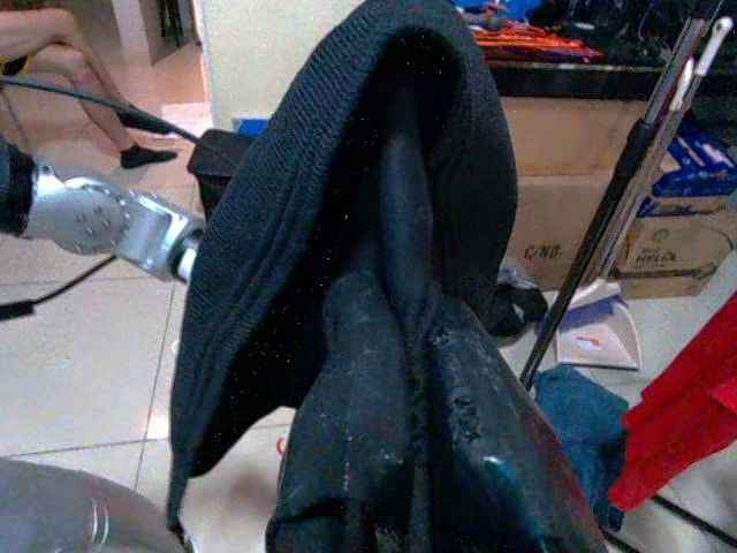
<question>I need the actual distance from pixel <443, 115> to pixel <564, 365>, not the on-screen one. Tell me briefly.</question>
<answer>Going straight from pixel <443, 115> to pixel <564, 365> covers 1162 mm.</answer>
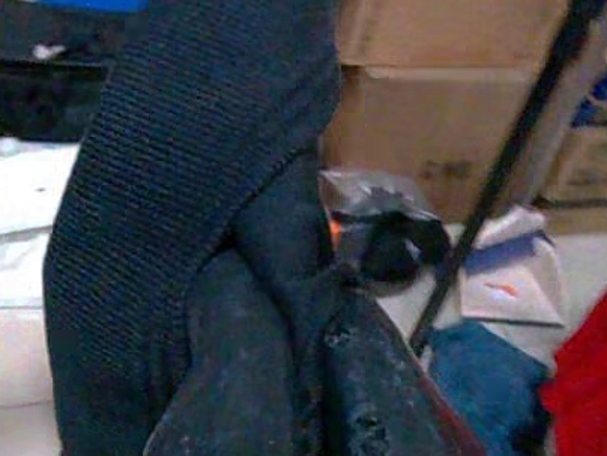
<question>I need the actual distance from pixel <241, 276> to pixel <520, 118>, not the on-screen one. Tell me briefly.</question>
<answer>Going straight from pixel <241, 276> to pixel <520, 118> covers 673 mm.</answer>
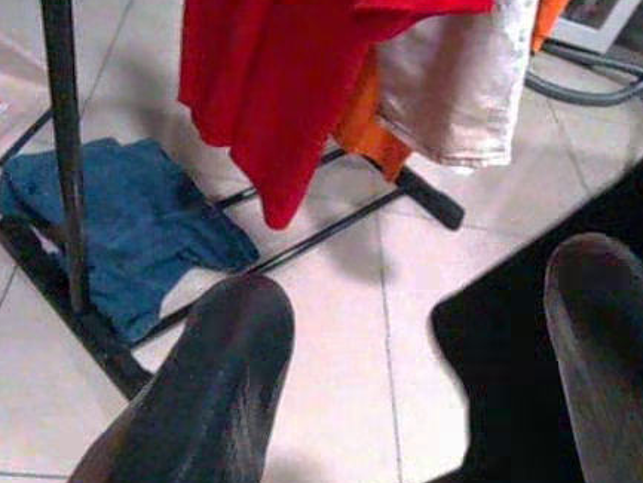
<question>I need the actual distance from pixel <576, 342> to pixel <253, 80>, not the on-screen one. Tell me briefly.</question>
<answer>Going straight from pixel <576, 342> to pixel <253, 80> covers 605 mm.</answer>
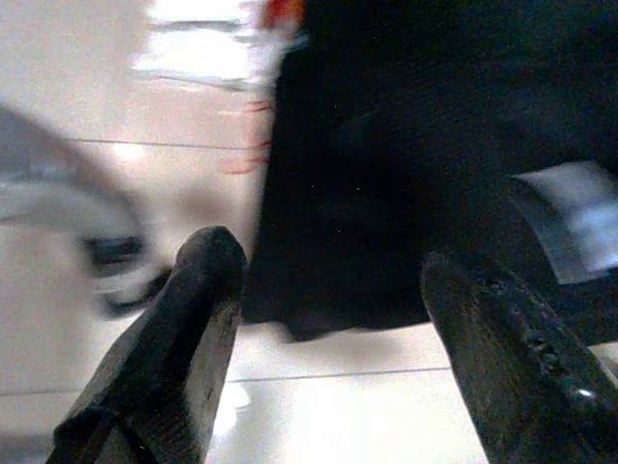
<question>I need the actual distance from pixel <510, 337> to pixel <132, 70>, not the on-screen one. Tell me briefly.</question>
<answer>Going straight from pixel <510, 337> to pixel <132, 70> covers 1114 mm.</answer>
